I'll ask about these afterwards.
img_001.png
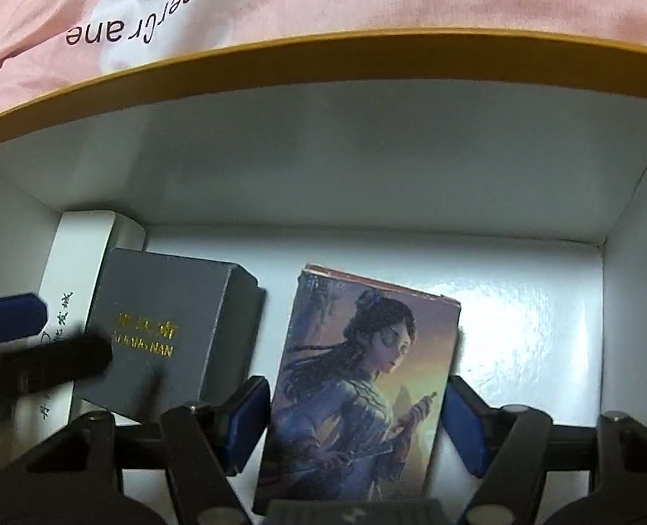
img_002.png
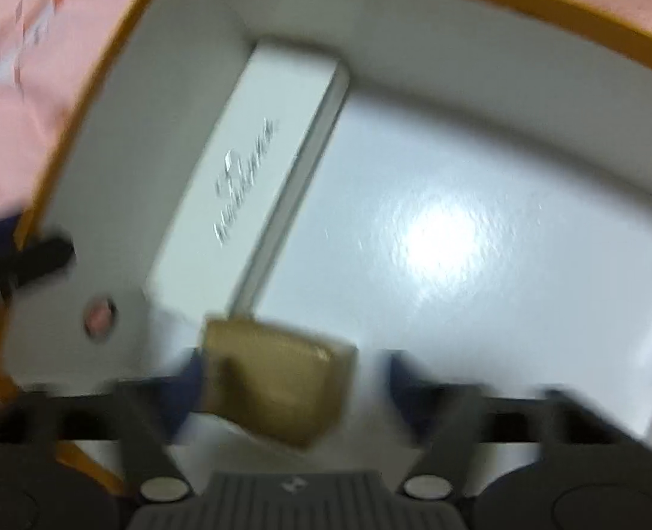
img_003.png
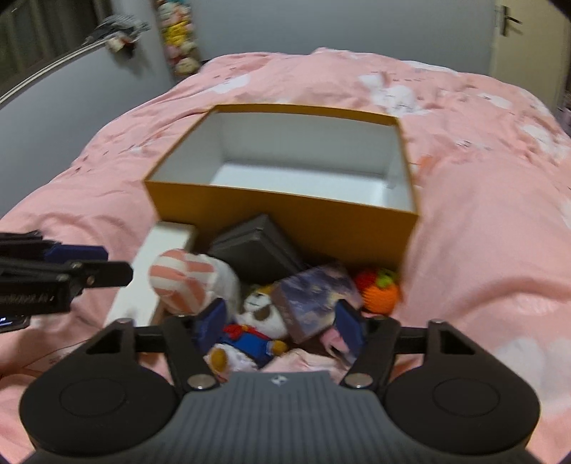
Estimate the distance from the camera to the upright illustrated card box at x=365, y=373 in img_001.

About 128 mm

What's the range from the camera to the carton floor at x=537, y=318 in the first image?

About 171 mm

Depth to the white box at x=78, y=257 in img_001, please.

About 217 mm

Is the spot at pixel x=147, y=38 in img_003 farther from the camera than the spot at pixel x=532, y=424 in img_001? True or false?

True

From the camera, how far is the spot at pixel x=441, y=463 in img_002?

About 65 mm

